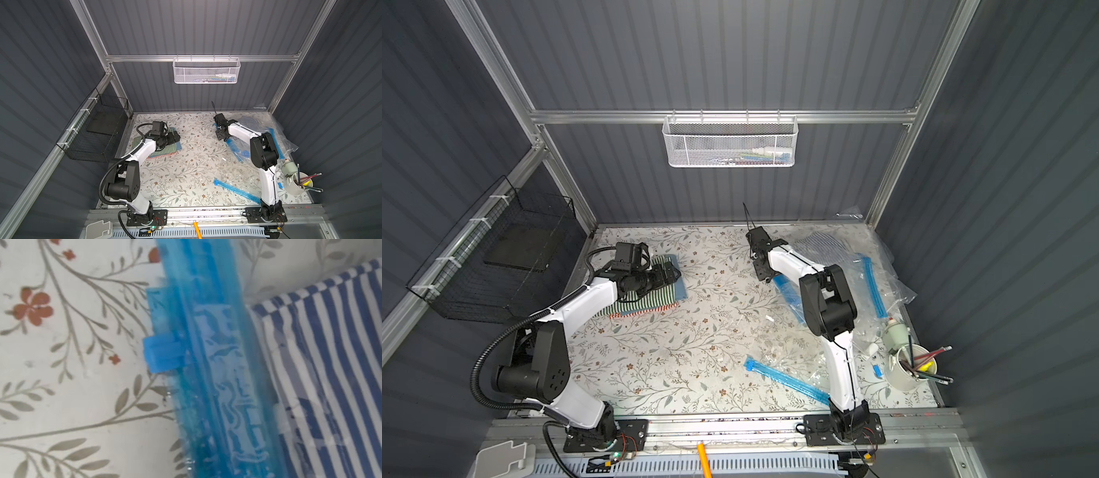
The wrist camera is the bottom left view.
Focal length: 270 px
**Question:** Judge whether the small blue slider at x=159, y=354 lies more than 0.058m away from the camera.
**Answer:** Yes.

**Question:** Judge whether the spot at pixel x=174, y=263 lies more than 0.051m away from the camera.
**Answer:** Yes.

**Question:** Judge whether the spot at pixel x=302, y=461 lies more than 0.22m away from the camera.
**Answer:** No.

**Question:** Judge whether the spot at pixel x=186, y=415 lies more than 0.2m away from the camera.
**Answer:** No.

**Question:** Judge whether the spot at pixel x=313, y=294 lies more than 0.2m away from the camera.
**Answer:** No.

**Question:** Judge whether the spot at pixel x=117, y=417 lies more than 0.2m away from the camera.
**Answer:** No.

